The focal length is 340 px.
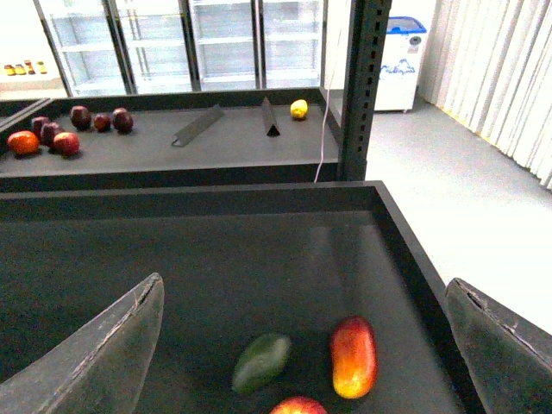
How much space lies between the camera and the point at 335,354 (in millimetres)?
480

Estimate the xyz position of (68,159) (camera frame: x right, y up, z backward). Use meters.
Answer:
(-0.683, 0.168, -1.120)

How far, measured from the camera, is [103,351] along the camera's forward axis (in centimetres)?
7.0

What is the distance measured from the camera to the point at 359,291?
24.72 inches

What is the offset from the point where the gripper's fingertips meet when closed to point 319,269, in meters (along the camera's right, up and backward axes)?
(0.078, -0.093, -0.578)

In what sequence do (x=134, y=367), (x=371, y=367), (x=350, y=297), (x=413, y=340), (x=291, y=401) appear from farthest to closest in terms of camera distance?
(x=350, y=297) → (x=413, y=340) → (x=371, y=367) → (x=291, y=401) → (x=134, y=367)

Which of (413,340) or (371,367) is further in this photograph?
(413,340)

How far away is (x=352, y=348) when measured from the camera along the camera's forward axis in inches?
18.63

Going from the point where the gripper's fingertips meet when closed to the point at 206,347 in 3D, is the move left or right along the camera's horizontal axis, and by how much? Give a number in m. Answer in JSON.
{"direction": "left", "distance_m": 0.116}

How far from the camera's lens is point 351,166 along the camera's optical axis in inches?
32.62

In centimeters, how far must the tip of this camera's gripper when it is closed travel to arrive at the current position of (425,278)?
52.8

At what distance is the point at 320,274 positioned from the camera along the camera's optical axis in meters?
0.67

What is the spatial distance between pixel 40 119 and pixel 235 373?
4.026 feet

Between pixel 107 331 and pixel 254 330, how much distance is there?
1.671 ft

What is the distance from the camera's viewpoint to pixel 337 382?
0.45 m

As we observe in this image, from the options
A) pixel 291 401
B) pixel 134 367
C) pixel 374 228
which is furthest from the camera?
pixel 374 228

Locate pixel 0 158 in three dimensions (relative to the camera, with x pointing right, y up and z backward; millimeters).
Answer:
(-930, 179, -1146)

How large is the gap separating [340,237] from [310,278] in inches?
5.79

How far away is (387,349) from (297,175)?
49.8cm

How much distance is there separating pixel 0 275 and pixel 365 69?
2.734 feet

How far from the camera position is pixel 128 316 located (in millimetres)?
79

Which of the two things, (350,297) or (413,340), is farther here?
(350,297)

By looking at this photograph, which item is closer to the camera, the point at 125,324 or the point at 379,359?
the point at 125,324

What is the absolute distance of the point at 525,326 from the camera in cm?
7.7

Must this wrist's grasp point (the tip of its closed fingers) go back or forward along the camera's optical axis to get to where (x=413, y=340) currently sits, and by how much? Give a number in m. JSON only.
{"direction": "forward", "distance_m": 0.434}

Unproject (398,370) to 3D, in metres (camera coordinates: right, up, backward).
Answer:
(0.177, -0.229, -0.491)

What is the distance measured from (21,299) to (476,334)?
0.76 m
